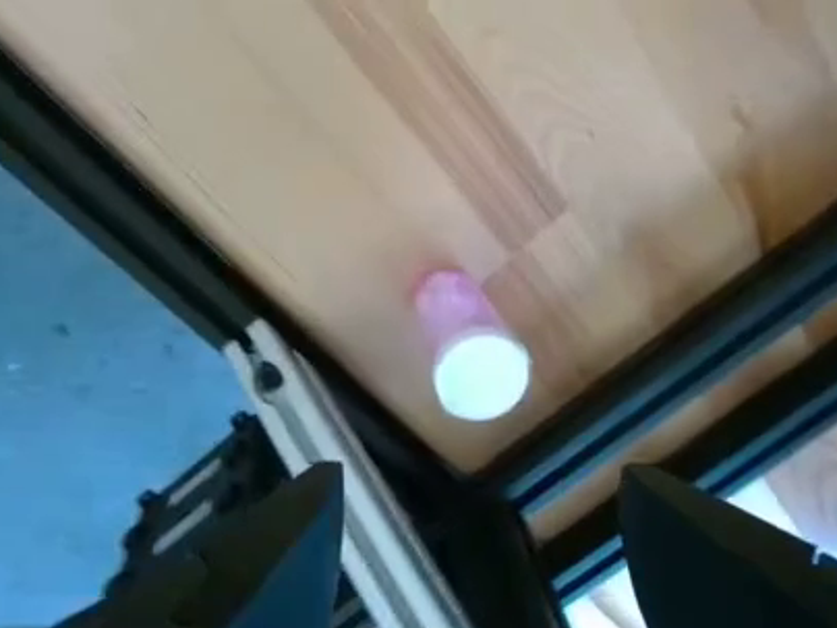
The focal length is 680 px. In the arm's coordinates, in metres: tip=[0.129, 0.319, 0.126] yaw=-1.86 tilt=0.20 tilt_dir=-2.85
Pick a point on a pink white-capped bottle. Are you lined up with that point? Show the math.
Pink white-capped bottle: at (481, 359)
Where the gripper would land: (416, 227)
Gap right in the image ~ 0.011 m
Gap up in the image ~ -0.016 m
Image right, in the arm's axes = (cos(yaw), sin(yaw)) = (cos(-1.86), sin(-1.86)) = (-0.285, -0.958)
Image up, in the arm's axes = (-sin(yaw), cos(yaw)) = (0.958, -0.285)
Move = gap right * image right + gap up * image up = 0.011 * (-0.285, -0.958) + (-0.016) * (0.958, -0.285) = (-0.018, -0.006) m
Target = tip + move = (0.129, 0.319) + (-0.018, -0.006) = (0.111, 0.313) m
Distance to move = sqrt((-0.018)**2 + (-0.006)**2) = 0.019 m
Lined up (within 0.02 m)? 0.019 < 0.02, so yes
